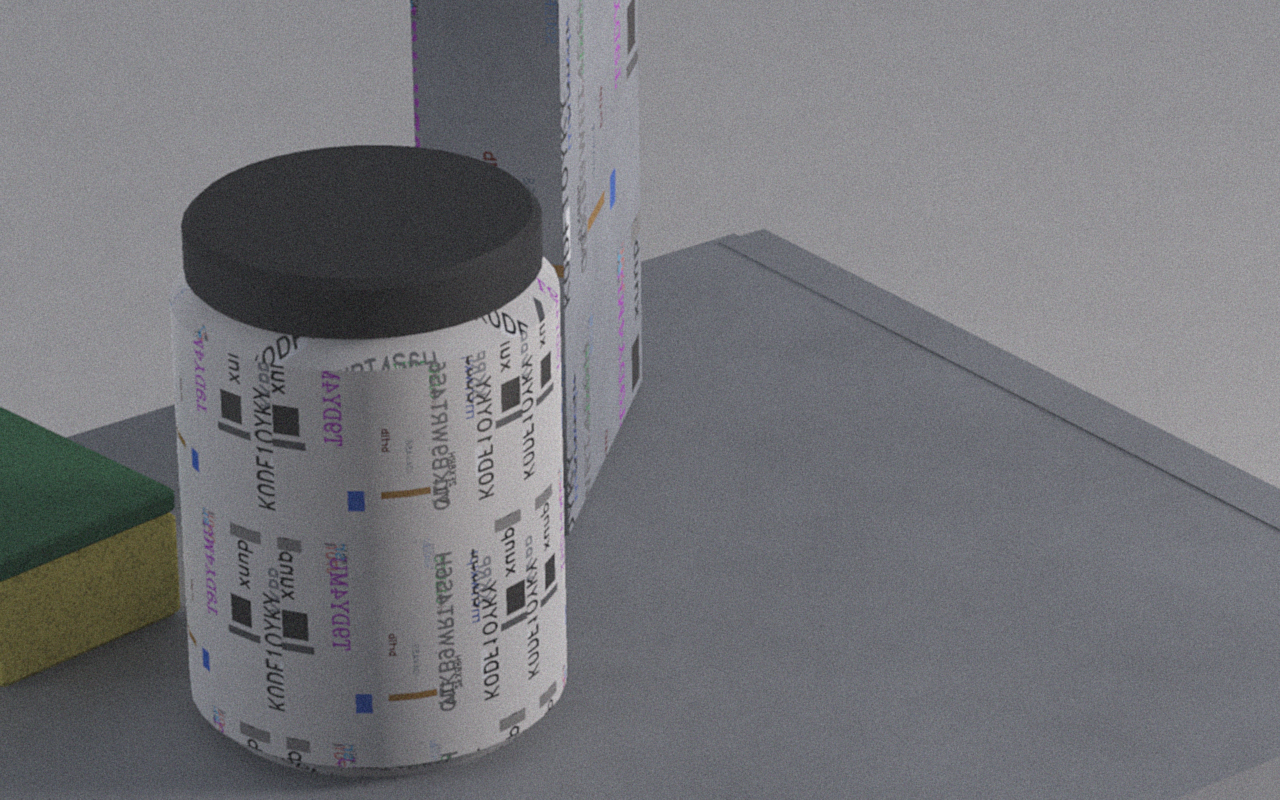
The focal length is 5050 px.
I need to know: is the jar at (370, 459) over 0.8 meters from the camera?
yes
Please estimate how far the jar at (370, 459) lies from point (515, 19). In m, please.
0.15
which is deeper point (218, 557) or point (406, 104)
point (406, 104)
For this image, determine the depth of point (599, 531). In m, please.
1.28
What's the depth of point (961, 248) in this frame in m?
2.20
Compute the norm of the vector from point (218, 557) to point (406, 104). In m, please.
1.22
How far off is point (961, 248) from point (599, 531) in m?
0.94
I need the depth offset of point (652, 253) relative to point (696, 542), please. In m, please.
0.93
